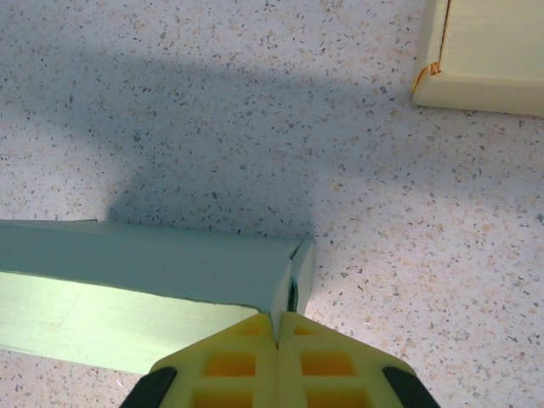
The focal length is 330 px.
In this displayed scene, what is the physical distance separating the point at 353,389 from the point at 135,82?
242 mm

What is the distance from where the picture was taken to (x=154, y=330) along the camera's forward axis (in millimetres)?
113

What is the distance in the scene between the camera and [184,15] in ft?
0.744

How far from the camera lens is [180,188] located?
227mm

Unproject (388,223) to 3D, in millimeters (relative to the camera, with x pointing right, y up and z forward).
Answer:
(68, -10, 197)

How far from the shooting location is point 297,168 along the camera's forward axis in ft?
0.687

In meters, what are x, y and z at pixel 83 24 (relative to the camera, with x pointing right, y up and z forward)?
(-0.141, 0.136, 0.245)

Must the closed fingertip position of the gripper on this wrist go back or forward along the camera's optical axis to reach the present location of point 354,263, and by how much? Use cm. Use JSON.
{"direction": "forward", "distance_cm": 10.9}

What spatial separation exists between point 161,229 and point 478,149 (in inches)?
7.70

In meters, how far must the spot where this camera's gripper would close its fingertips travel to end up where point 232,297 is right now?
0.017

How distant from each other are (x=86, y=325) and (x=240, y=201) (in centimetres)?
11.9

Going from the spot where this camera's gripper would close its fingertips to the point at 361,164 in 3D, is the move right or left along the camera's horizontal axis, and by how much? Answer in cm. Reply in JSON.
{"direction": "right", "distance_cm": 5.2}

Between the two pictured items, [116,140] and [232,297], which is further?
[116,140]

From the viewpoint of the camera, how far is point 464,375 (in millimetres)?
188

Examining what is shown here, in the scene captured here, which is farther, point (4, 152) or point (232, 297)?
point (4, 152)

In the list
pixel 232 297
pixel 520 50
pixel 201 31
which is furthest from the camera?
pixel 201 31

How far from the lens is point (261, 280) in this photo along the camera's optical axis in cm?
9.6

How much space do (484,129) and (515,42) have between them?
0.168 feet

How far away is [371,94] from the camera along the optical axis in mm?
200

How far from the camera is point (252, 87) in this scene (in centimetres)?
21.6

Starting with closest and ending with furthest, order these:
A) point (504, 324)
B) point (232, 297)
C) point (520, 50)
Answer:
1. point (232, 297)
2. point (520, 50)
3. point (504, 324)

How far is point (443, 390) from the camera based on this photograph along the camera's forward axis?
0.625ft

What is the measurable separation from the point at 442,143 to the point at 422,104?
26 millimetres

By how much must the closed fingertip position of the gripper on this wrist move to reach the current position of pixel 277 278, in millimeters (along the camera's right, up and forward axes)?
(0, 14, 5)

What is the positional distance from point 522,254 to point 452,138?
75 millimetres

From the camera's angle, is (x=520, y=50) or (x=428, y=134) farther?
(x=428, y=134)

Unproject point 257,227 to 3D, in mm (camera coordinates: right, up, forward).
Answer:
(-10, -13, 215)
